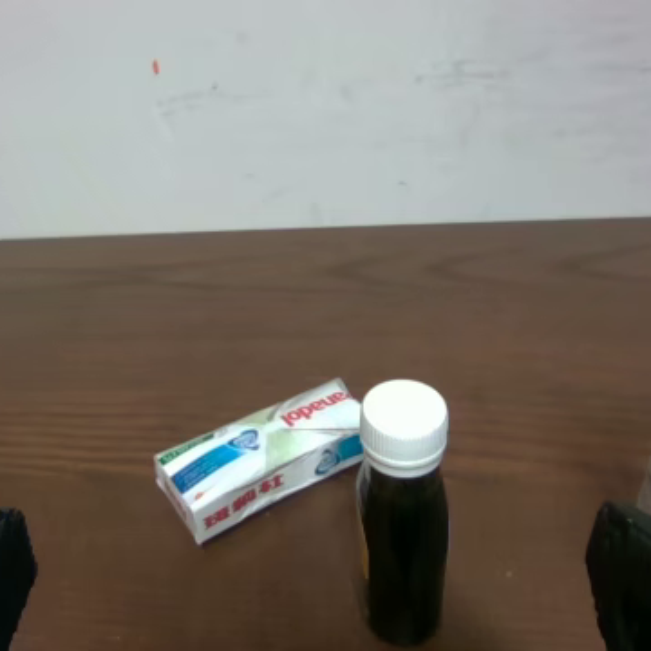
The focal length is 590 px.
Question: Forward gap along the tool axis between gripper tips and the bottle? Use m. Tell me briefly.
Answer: Still 0.082 metres.

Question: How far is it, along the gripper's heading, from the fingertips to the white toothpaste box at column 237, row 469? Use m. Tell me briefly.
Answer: 0.157 metres in the pointing direction.

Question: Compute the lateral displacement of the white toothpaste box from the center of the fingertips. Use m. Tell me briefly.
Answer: 0.028 metres left or so.

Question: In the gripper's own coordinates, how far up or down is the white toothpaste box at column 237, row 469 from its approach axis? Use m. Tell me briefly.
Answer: Go 0.117 metres down.

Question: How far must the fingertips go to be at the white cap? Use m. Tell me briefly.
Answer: Something like 0.108 metres.

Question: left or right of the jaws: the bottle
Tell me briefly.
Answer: Confirmed: right.

